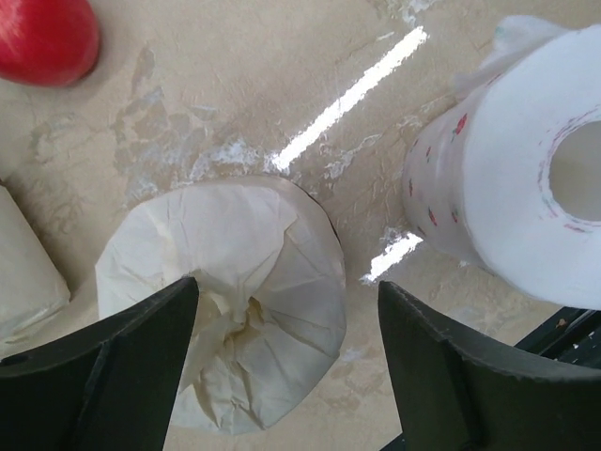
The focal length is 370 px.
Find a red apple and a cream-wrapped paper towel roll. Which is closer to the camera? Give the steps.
Red apple: pixel (49, 37), depth ≈ 21.1 cm
Cream-wrapped paper towel roll: pixel (259, 248), depth ≈ 14.5 cm
Compare the depths: 14.5 < 21.1
Answer: cream-wrapped paper towel roll
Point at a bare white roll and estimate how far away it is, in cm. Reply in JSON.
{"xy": [501, 174], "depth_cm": 14.1}
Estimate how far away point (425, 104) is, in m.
0.250
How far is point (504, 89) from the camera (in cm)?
13.9
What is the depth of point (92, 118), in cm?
26.6
